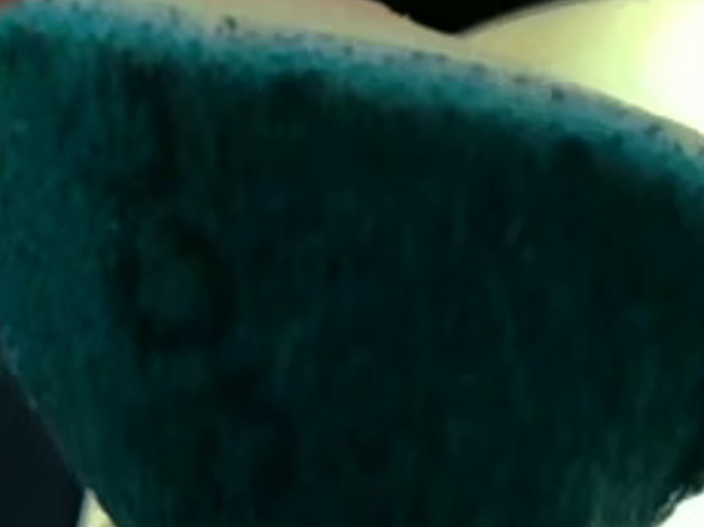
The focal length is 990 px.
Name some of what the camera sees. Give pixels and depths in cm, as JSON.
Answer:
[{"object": "green sponge", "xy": [358, 370], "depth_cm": 6.0}]

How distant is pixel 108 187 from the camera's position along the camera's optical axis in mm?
62

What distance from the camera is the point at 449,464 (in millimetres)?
61

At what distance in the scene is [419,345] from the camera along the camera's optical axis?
0.060 m

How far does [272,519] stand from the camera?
0.063 m

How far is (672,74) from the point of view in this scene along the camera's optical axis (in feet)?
0.520

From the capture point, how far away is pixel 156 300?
0.062 metres

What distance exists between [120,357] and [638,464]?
0.034 meters

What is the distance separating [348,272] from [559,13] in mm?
108

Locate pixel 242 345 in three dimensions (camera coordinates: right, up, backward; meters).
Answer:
(-0.007, -0.005, -0.061)

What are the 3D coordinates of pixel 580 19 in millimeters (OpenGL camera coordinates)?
(35, 37, -156)

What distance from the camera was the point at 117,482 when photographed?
0.066m

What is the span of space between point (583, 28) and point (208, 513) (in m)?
0.115

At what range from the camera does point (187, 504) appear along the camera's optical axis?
6.4 centimetres
